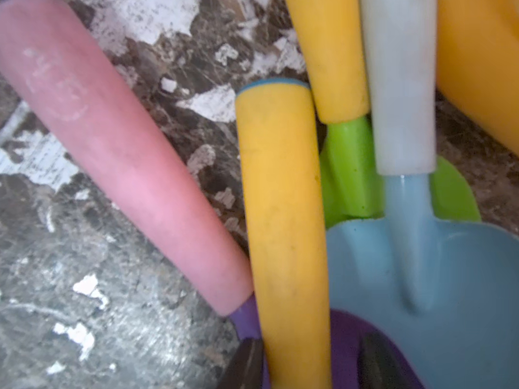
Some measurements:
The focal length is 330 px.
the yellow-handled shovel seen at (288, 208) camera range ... 3 in
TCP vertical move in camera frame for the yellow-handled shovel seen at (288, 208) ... Up
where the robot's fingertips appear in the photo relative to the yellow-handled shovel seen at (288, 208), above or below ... Below
